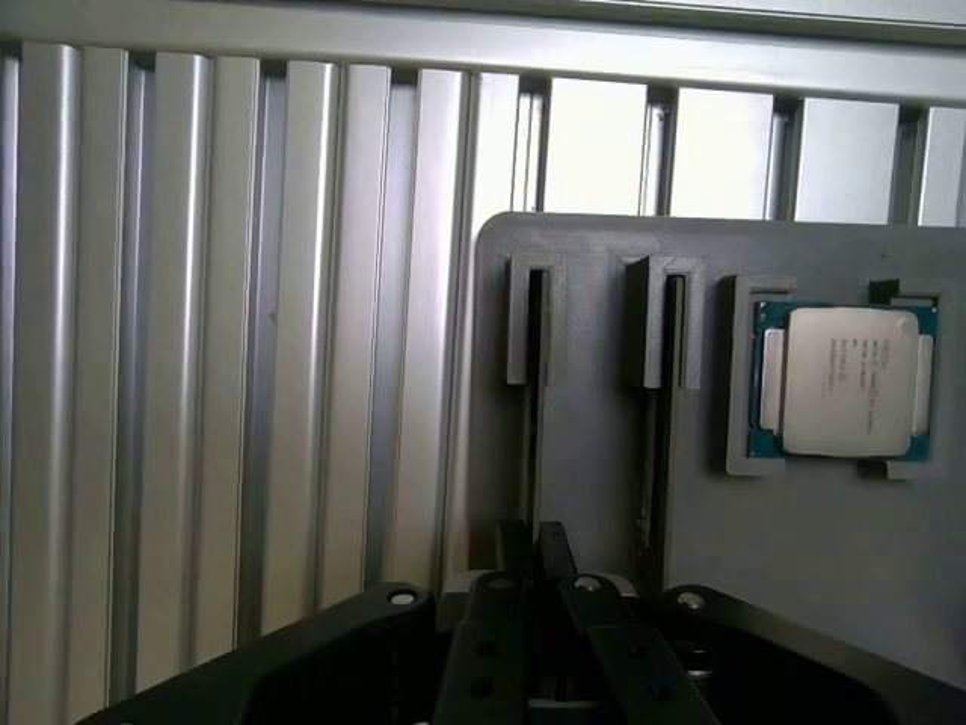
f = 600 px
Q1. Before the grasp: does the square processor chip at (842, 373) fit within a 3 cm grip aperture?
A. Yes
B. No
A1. B

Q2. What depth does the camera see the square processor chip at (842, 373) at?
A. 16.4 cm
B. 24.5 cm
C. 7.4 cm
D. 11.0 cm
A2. A

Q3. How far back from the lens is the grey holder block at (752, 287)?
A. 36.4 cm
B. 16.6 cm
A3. B

